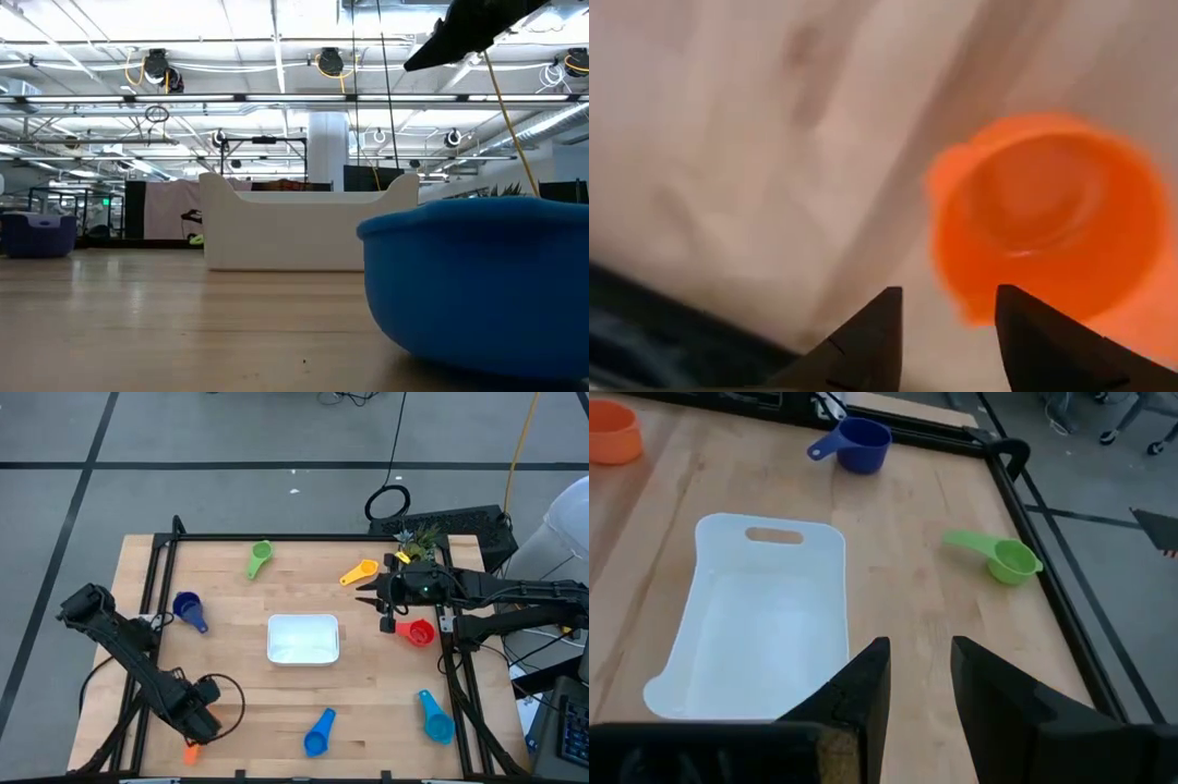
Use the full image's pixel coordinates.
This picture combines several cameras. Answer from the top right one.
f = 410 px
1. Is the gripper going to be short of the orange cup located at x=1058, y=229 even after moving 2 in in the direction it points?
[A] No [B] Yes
B
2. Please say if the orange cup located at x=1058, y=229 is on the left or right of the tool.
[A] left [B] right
B
